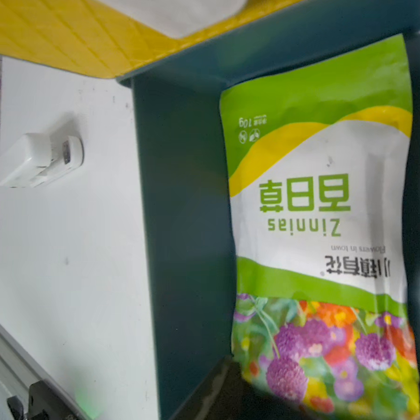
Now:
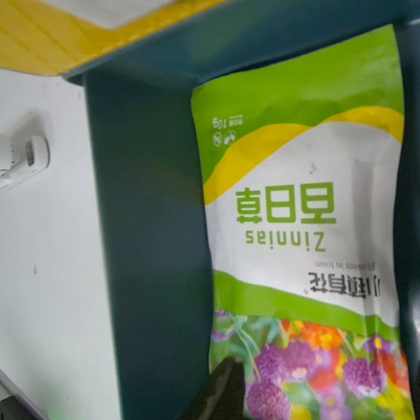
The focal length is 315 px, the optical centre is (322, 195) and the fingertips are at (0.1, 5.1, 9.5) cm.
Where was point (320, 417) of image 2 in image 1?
[334, 389]
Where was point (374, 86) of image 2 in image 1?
[386, 88]
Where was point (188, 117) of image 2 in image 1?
[216, 117]
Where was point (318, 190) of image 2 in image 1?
[335, 181]
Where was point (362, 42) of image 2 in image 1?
[375, 50]
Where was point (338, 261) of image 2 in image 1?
[352, 244]
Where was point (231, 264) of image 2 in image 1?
[253, 251]
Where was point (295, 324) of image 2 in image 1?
[312, 304]
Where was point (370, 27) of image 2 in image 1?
[382, 37]
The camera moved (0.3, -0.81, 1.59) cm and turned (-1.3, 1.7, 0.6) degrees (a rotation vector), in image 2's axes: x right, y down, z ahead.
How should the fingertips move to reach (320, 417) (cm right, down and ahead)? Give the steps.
In image 1: (334, 389)
Lens distortion: small
With the camera's turn undone = (334, 389) rotated by (1.3, -1.7, -0.6) degrees = (327, 379)
Shift in y = 379 − 417 = -38 px
Pixels from centre = 379 − 195 = 184 px
Depth = (focal length × move down − pixels from centre × move ahead) ÷ shift = (315 × (-0.81) − 184 × 1.59) ÷ (-38) = (-255.15 − 292.56) ÷ (-38) = -547.71 ÷ (-38) = 14.4 cm
Right of the camera ≈ -0.1 cm
Down from the camera ≈ 9.5 cm
From the fingertips = (right, down, depth) − fingertips = (-0.1, 9.5, 14.4) − (0.1, 5.1, 9.5) = (-0.2, 4.4, 4.9) cm
Between the fingers? no
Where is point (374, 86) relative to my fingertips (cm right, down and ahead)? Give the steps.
In image 1: (386, 88)
Lens distortion: small
With the camera's turn undone = (386, 88) rotated by (1.3, -1.7, -0.6) degrees = (376, 80)
Shift in y = 80 − 86 = -6 px, too small to triangulate
Depth by eye ≈ 12.7 cm
Right of the camera ≈ 2.1 cm
Down from the camera ≈ -4.1 cm
From the fingertips = (right, down, depth) − fingertips = (2.1, -4.1, 12.7) − (0.1, 5.1, 9.5) = (2.0, -9.2, 3.2) cm
Between the fingers? no
